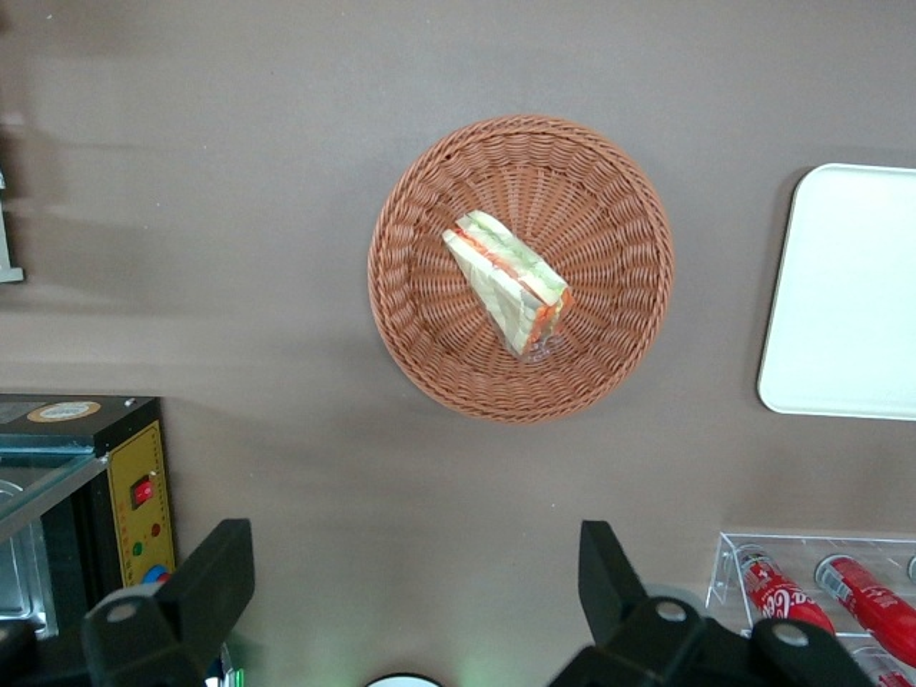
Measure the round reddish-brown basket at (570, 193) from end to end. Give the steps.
Real size ≈ 28.9 cm
Edge pixels: (483, 417), (557, 120)
Size in pixels = √((557 − 483)² + (417 − 120)²) = 306 px
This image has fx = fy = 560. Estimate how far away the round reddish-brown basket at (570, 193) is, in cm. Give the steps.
Distance from the camera = focal length × real size / size in pixels = 560 × 28.9 / 306 = 52.9 cm
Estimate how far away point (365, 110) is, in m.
0.548
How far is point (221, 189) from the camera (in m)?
0.564
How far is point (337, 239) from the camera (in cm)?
57.6
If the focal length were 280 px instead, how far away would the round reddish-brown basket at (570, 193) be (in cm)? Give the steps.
Distance from the camera = focal length × real size / size in pixels = 280 × 28.9 / 306 = 26.4 cm
